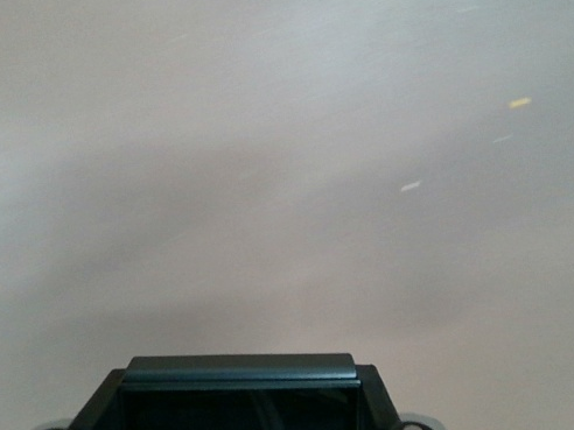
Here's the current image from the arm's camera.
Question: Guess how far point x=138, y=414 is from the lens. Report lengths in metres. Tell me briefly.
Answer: Along the camera's viewing axis, point x=138, y=414 is 0.130 metres out.

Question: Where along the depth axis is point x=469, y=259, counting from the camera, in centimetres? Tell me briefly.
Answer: The z-distance from the camera to point x=469, y=259 is 29.1 centimetres.

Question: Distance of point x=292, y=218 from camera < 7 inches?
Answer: Nope.

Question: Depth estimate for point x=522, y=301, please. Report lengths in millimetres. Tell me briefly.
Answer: Point x=522, y=301 has a depth from the camera of 302 millimetres.

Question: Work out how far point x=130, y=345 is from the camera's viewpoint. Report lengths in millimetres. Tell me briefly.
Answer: Along the camera's viewing axis, point x=130, y=345 is 277 millimetres out.

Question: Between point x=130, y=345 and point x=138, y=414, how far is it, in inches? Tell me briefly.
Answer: The Euclidean distance from point x=138, y=414 to point x=130, y=345 measures 6.2 inches.

